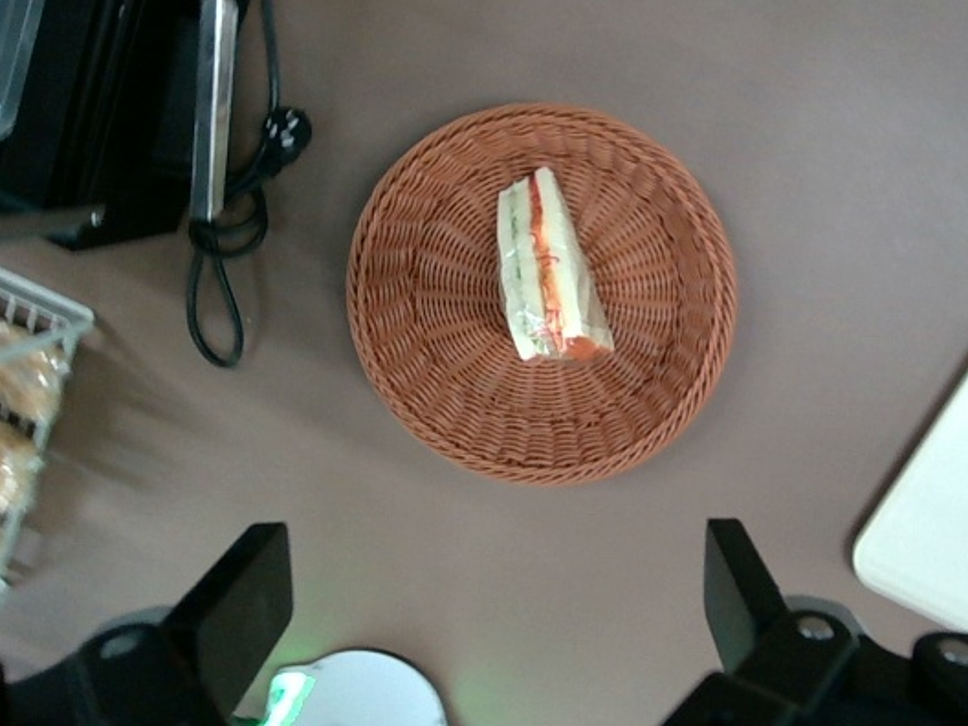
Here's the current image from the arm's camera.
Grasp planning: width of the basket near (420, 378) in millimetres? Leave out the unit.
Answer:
293
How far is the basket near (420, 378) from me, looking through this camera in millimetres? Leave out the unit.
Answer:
582
